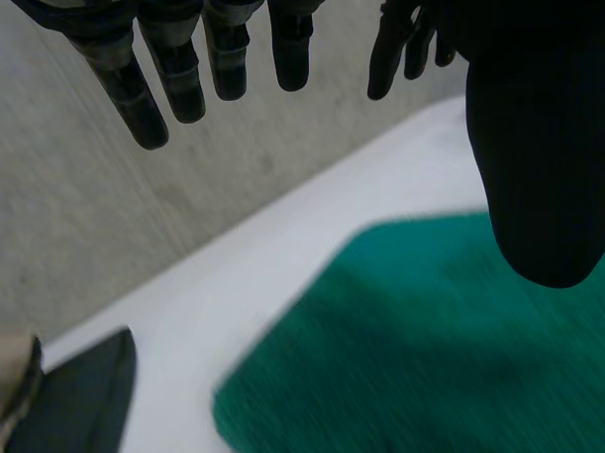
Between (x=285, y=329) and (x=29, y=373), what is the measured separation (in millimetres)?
257

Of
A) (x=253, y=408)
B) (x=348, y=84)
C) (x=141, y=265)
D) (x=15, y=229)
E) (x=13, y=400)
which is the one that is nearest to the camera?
(x=253, y=408)

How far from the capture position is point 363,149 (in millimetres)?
788

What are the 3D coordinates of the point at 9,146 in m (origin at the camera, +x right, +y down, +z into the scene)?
(-0.404, -0.110, 0.532)

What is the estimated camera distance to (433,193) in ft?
1.331

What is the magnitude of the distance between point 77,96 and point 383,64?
50.6 cm

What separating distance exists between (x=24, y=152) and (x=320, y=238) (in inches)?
17.29

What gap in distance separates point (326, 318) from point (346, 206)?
0.239 meters

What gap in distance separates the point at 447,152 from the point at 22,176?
1.911ft

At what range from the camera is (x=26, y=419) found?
330 millimetres

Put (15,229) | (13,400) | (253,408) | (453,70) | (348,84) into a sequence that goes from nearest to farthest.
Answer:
(253,408), (13,400), (15,229), (348,84), (453,70)

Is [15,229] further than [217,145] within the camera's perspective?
No

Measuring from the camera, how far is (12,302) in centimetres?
54.4

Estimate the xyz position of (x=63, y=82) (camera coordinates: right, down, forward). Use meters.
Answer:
(-0.345, -0.208, 0.559)

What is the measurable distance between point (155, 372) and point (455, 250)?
0.264 metres

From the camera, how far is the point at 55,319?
572 millimetres

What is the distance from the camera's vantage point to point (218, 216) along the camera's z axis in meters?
0.683

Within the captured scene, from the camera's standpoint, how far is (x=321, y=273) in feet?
1.150

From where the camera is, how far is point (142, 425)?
0.268 meters

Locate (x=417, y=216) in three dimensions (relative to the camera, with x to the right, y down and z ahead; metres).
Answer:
(0.110, -0.010, 0.373)

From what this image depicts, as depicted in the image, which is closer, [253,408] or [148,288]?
[253,408]

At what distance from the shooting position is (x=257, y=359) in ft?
0.900

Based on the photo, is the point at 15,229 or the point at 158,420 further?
the point at 15,229
